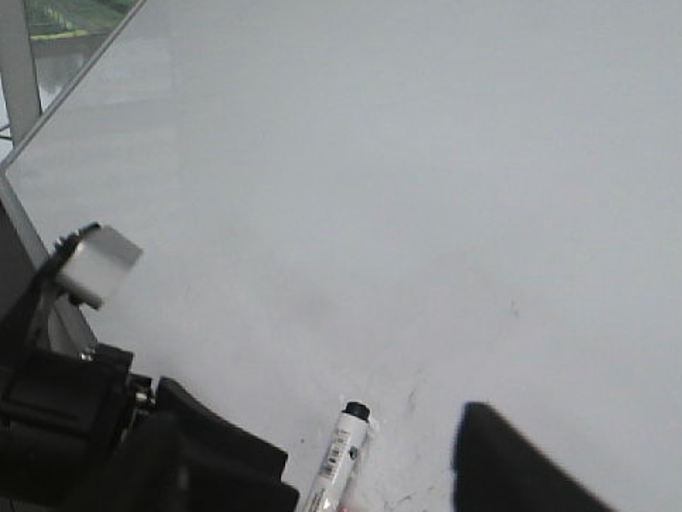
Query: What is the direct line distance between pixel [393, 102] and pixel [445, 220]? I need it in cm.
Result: ~11.6 centimetres.
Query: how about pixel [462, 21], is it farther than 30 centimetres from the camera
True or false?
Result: True.
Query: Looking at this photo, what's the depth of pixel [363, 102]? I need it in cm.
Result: ~50.1 centimetres.
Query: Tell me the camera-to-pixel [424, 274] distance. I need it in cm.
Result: ~39.8 centimetres.
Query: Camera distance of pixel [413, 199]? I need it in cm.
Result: ~42.9 centimetres.
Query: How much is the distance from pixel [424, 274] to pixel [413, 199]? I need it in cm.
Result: ~5.5 centimetres.
